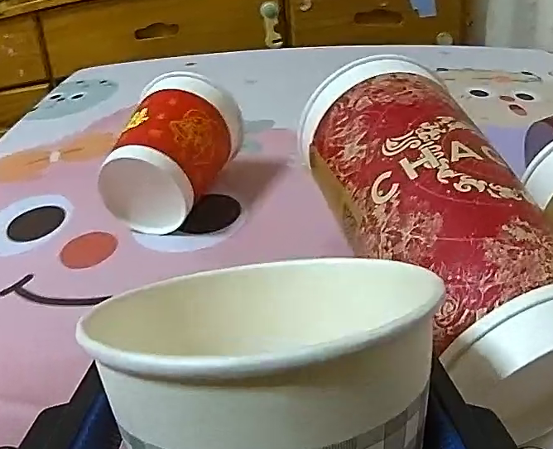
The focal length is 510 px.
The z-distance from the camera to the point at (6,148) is 0.49 m.
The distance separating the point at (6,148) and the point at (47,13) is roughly 0.75 m.
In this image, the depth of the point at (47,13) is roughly 1.05 m.
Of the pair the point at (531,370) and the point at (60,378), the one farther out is the point at (60,378).
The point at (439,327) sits 0.17 m from the camera.
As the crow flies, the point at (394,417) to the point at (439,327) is 0.10 m.
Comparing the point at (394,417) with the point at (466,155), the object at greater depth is the point at (466,155).
